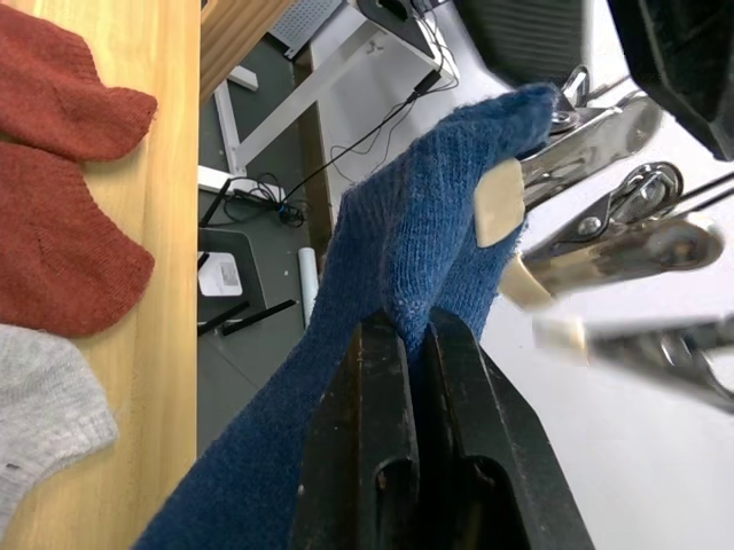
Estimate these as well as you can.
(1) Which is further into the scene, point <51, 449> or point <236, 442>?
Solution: point <51, 449>
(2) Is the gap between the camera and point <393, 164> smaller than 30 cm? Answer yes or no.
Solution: yes
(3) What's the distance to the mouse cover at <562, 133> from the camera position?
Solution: The camera can't see the mouse cover from here.
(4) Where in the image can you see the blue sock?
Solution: <401, 242>
